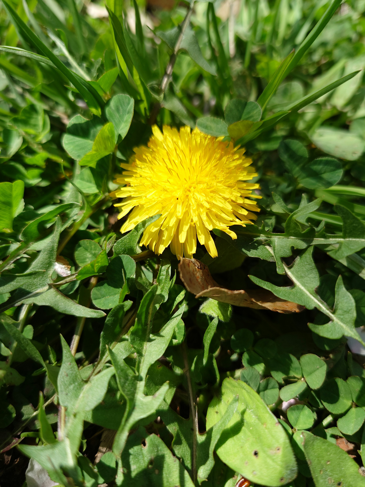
The actual distance between the broad green leaf near (144, 362) and the plant stem near (82, 318) is close to 2.6 centimetres.
The distance between the lens and the broad green leaf near (144, 362) is 9.7 centimetres.
The actual distance between the spot at (54, 110) and the green grass blade near (319, 93) is close to 9.9 centimetres.
distance from the dead leaf fragment near (236, 298) to the yellow dandelion flower near (186, 189) is roughly 3.5 centimetres
distance from the spot at (143, 101) to the spot at (350, 391) is roughly 10.8 centimetres
The range from the camera to the plant stem near (82, 318) is 11.1 centimetres.
Relative to the camera, the dead leaf fragment sits at a depth of 9.7 centimetres.
The z-distance from the camera to the green grass blade near (319, 93) is 10.7 centimetres.
